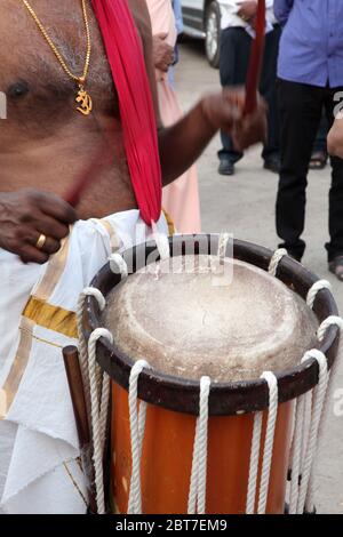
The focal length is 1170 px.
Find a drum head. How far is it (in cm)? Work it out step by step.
Location: (208, 320)
Edge pixels: (108, 309), (316, 329)
Span in the image = sqrt((316 - 108)**2 + (329 - 309)**2) = 209 px
Actual span ~ 27.2 cm
Distance from the camera = focal length * actual span / span in the image = 1170 * 27.2 / 209 = 152.3 cm
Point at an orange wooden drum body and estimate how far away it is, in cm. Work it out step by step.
Location: (185, 400)
Edge pixels: (167, 512), (252, 245)
Span in the image = sqrt((252 - 167)**2 + (512 - 245)**2) = 280 px
Actual span ~ 36.3 cm
Distance from the camera = focal length * actual span / span in the image = 1170 * 36.3 / 280 = 151.7 cm
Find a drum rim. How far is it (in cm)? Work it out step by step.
Location: (218, 391)
Edge pixels: (86, 338), (337, 336)
Span in the image = sqrt((337 - 86)**2 + (338 - 336)**2) = 251 px
Actual span ~ 31.2 cm
Distance from the camera = focal length * actual span / span in the image = 1170 * 31.2 / 251 = 145.4 cm
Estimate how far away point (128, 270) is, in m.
1.638
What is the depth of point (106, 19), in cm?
178.2
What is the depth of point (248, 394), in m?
1.428
